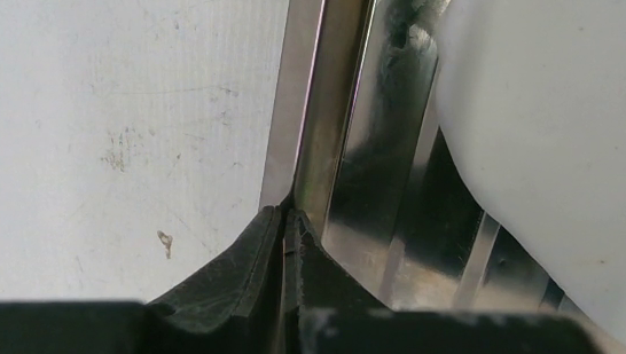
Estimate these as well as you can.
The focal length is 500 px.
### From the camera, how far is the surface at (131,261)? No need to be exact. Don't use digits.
Twenty centimetres.

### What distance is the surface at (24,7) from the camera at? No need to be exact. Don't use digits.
Eighteen centimetres.

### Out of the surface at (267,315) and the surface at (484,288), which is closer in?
The surface at (267,315).

